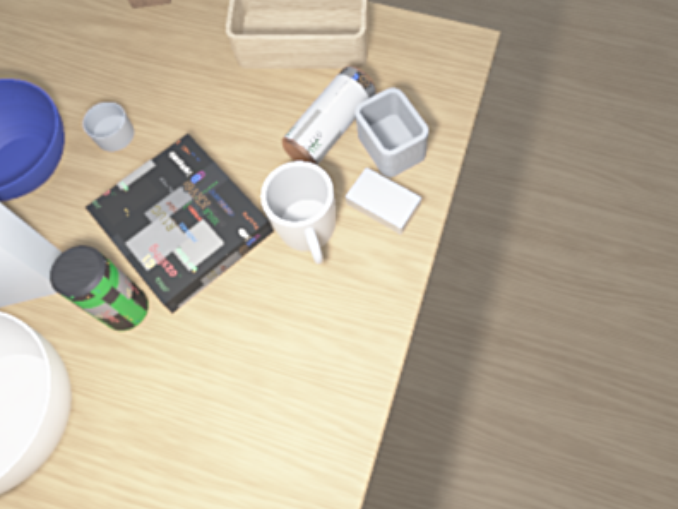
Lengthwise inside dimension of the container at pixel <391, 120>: 71 millimeters
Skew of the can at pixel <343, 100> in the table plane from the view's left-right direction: 54°
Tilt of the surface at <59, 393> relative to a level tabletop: 86°
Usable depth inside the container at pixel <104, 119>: 27 millimeters
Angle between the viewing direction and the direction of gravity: 22°
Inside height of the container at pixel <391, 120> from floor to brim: 51 millimeters
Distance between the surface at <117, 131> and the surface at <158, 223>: 143 millimeters
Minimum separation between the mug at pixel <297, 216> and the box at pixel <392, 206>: 17 millimeters
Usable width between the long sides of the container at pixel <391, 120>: 53 millimeters
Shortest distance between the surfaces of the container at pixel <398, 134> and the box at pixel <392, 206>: 12 millimeters
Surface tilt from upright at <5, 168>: 90°
